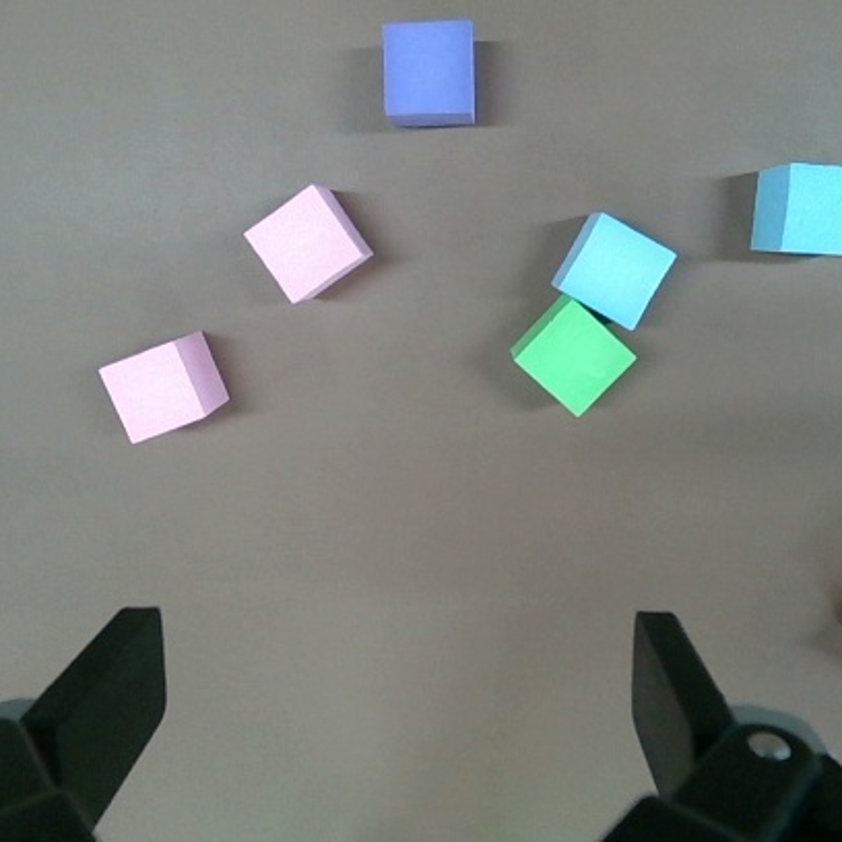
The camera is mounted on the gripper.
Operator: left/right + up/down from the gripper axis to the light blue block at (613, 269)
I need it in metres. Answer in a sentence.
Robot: The sideways and vertical offset from the gripper's axis to the light blue block at (613, 269) is 0.123 metres to the right and 0.087 metres up.
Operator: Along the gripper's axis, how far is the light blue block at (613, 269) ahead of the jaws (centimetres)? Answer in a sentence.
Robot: The along-axis distance from the fingertips to the light blue block at (613, 269) works out to 39.5 centimetres.
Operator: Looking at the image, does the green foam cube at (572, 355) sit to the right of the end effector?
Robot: Yes
